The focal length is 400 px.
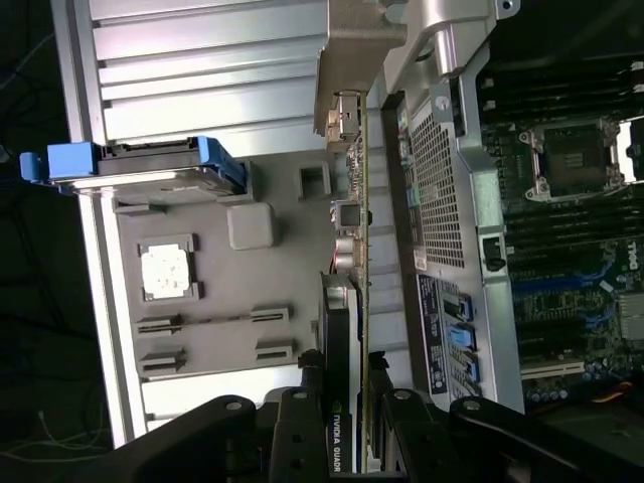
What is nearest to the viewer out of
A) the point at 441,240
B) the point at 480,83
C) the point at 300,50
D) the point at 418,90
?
the point at 441,240

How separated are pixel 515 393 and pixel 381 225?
205 millimetres

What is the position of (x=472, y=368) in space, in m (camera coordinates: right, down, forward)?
(0.099, 0.080, 0.257)

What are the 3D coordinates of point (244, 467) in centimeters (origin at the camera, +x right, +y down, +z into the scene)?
(-1.9, 5.5, 9.8)

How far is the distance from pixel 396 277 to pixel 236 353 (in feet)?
0.582

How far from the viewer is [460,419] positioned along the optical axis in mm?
98

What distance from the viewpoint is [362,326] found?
0.144 metres

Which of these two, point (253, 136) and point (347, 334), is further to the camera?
point (253, 136)

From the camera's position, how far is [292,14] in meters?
0.392

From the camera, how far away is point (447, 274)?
29.4cm

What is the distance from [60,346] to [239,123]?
117.8cm

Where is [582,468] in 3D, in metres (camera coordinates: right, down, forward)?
(0.050, 0.043, 0.075)

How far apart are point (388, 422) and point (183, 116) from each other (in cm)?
37.7

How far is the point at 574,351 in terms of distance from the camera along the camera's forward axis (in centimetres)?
38.5

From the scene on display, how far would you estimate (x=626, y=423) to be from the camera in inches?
13.45

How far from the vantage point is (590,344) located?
0.386 metres

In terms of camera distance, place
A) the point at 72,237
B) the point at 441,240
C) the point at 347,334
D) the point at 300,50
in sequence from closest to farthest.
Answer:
the point at 347,334 < the point at 441,240 < the point at 300,50 < the point at 72,237

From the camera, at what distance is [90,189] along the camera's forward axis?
0.254 meters

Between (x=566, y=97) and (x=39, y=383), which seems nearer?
(x=566, y=97)

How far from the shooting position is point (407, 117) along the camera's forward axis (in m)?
0.347

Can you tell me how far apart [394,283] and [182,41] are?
0.323m

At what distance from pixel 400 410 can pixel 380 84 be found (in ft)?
1.111
